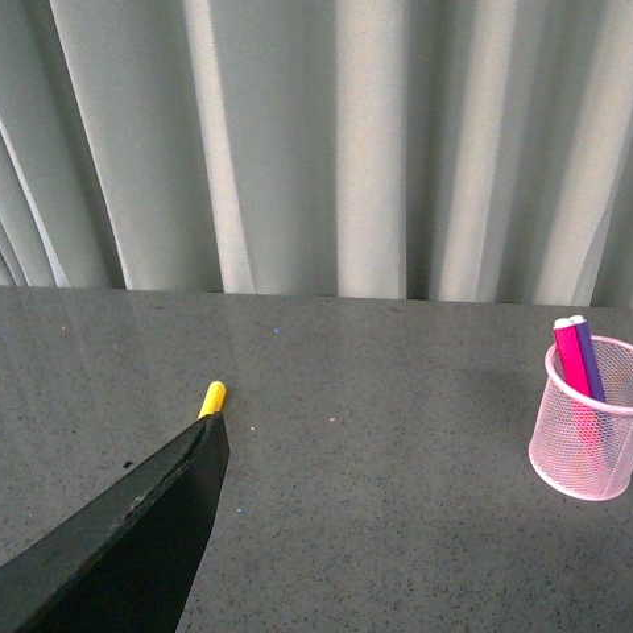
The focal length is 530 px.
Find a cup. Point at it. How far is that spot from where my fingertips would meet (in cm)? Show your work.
Where the fingertips would meet: at (432, 435), depth ~ 10.2 cm
Cup: at (600, 420), depth ~ 36.0 cm
Forward = object depth - fingertip depth = 36.0 - 10.2 = 25.8 cm
Right of the fingertips ~ 13.8 cm
Down from the fingertips ~ 4.4 cm
Distance = sqrt(forward**2 + right**2 + down**2) = sqrt(25.8**2 + 13.8**2 + 4.4**2) = 29.6 cm
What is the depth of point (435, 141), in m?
0.608
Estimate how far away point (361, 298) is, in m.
0.676
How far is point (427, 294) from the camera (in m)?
0.707
